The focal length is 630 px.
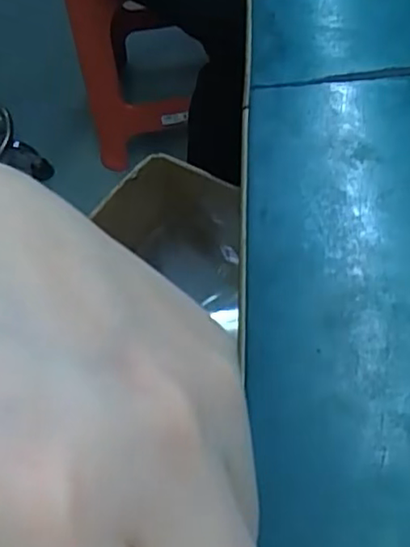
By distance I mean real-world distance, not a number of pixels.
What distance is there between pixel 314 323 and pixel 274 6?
0.269m

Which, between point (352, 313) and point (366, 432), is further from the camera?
point (352, 313)

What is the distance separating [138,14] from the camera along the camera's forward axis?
1.368 meters

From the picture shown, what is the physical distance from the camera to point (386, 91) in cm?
40.0

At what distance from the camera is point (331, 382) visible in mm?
308

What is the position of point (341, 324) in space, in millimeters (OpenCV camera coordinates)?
(70, 26, 318)

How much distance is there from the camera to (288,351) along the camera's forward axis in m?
0.322

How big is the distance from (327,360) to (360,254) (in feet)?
0.207

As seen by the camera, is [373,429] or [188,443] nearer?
[188,443]

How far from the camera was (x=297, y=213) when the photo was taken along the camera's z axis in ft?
1.176

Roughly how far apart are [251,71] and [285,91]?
0.101 ft

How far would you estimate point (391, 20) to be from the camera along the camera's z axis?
1.407ft

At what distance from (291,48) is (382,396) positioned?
10.19 inches

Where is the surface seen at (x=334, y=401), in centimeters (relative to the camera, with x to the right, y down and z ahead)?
(6.2, 6.0, 30.3)

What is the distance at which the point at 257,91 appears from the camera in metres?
0.418

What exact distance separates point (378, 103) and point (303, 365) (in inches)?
7.34

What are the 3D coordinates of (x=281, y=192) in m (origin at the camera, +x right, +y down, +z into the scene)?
(0.046, -0.047, 0.366)

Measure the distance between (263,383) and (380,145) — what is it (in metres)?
0.164

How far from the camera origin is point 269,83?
419 millimetres

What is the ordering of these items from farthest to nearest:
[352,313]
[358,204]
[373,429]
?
[358,204] → [352,313] → [373,429]

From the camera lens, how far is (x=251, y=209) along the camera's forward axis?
0.367m

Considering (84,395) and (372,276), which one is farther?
(372,276)

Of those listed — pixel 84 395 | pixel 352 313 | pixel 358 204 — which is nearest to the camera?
pixel 84 395
